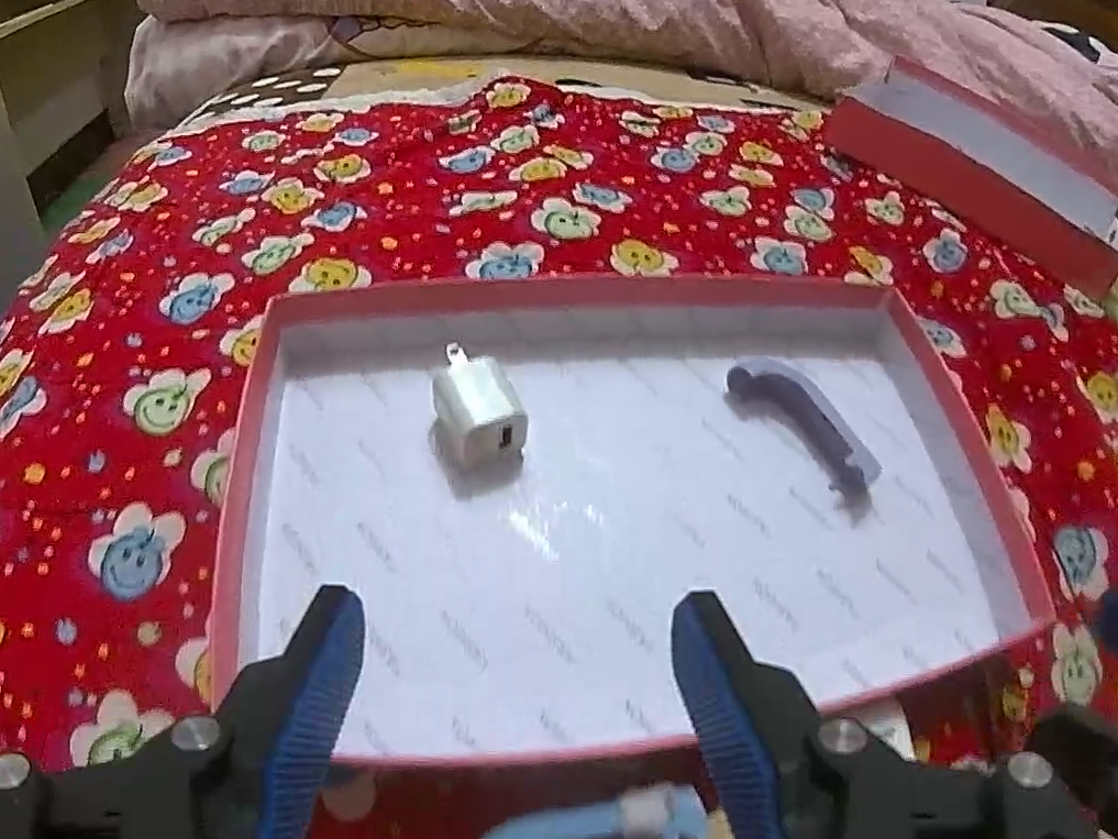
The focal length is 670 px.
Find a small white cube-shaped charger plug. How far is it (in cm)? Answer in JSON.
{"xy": [478, 421], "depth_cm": 22.7}
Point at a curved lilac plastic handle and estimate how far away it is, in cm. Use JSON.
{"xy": [806, 427], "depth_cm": 26.2}
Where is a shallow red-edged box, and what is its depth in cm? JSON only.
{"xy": [240, 449], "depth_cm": 21.0}
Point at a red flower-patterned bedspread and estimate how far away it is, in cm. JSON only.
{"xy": [69, 449], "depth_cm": 24.1}
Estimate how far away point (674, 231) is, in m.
0.36
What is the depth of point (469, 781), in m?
0.18
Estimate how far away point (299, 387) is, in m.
0.27
